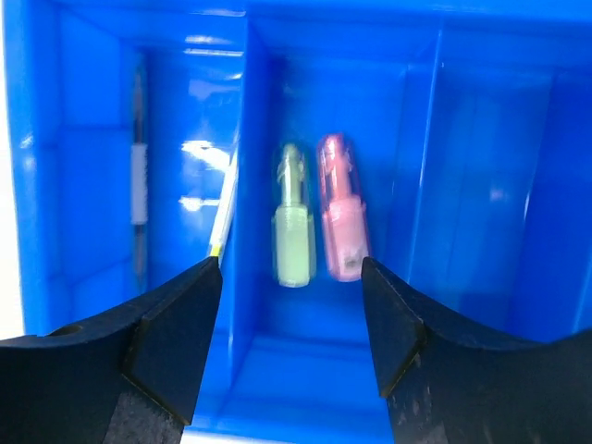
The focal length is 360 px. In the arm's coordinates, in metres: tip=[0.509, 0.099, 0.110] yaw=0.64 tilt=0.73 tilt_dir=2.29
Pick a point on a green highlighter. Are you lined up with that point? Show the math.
Green highlighter: at (294, 236)
Going straight down, the gripper lands at: (302, 237)
Error right in the picture ≈ -0.004 m
Error up in the picture ≈ 0.001 m
Picture right, in the arm's axes = (cos(yaw), sin(yaw)) = (cos(0.64), sin(0.64)) = (0.802, 0.597)
Picture up, in the arm's axes = (-sin(yaw), cos(yaw)) = (-0.597, 0.802)
Move = error right × picture right + error up × picture up = -0.004 × (0.802, 0.597) + 0.001 × (-0.597, 0.802) = (-0.004, -0.002) m
Goal = tip + move = (0.509, 0.099) + (-0.004, -0.002) = (0.505, 0.097) m
Length of the move = √((-0.004)² + (-0.002)²) = 0.004 m
Lined up (within 0.02 m)? 0.004 < 0.02, so yes
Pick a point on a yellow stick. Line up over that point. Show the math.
Yellow stick: at (225, 208)
Going straight down, the gripper lands at: (302, 237)
Error right in the picture ≈ -0.049 m
Error up in the picture ≈ 0.016 m
Picture right, in the arm's axes = (cos(yaw), sin(yaw)) = (cos(0.64), sin(0.64)) = (0.802, 0.597)
Picture up, in the arm's axes = (-sin(yaw), cos(yaw)) = (-0.597, 0.802)
Move = error right × picture right + error up × picture up = -0.049 × (0.802, 0.597) + 0.016 × (-0.597, 0.802) = (-0.049, -0.016) m
Goal = tip + move = (0.509, 0.099) + (-0.049, -0.016) = (0.460, 0.083) m
Length of the move = √((-0.049)² + (-0.016)²) = 0.052 m
Already lined up (within 0.02 m)? 0.052 ≥ 0.02, so no
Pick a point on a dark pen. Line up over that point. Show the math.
Dark pen: at (139, 194)
Going straight down, the gripper lands at: (302, 237)
Error right in the picture ≈ -0.102 m
Error up in the picture ≈ 0.024 m
Picture right, in the arm's axes = (cos(yaw), sin(yaw)) = (cos(0.64), sin(0.64)) = (0.802, 0.597)
Picture up, in the arm's axes = (-sin(yaw), cos(yaw)) = (-0.597, 0.802)
Move = error right × picture right + error up × picture up = -0.102 × (0.802, 0.597) + 0.024 × (-0.597, 0.802) = (-0.096, -0.042) m
Goal = tip + move = (0.509, 0.099) + (-0.096, -0.042) = (0.413, 0.057) m
Length of the move = √((-0.096)² + (-0.042)²) = 0.105 m
Already lined up (within 0.02 m)? 0.105 ≥ 0.02, so no
